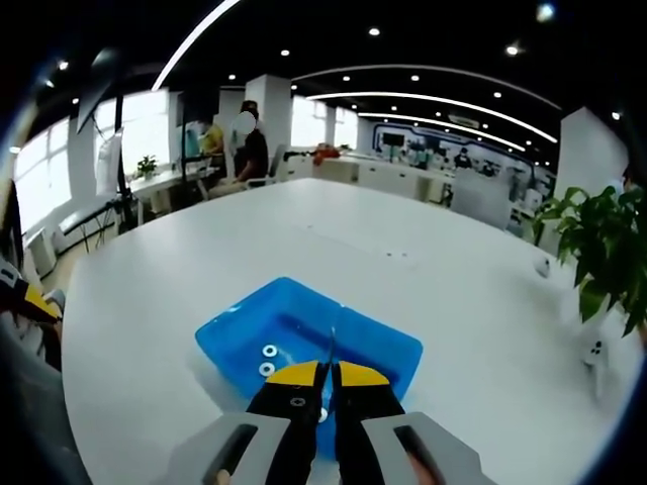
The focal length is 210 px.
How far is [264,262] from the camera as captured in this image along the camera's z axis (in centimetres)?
35.8

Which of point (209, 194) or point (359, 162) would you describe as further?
point (359, 162)

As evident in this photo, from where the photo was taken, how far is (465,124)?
372.1cm

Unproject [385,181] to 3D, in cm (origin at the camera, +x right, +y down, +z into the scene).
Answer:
(72.6, -94.7, 243.6)

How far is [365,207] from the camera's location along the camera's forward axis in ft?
2.220

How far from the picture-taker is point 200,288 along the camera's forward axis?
0.284 meters

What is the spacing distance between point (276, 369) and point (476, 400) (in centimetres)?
21.5

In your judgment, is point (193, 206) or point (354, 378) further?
point (193, 206)

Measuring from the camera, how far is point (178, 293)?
266 mm

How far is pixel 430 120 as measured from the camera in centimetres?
429.8

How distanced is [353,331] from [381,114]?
21.058 feet

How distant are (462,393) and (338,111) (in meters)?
6.321

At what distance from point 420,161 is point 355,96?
2414 mm

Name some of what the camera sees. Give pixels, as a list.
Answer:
- tweezers [332, 346]

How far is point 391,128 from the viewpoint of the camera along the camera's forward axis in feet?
16.337

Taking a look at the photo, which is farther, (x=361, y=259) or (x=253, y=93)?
(x=253, y=93)

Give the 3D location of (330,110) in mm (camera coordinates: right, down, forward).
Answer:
(99, -4150, 4959)

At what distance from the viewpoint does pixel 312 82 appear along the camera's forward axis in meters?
3.539
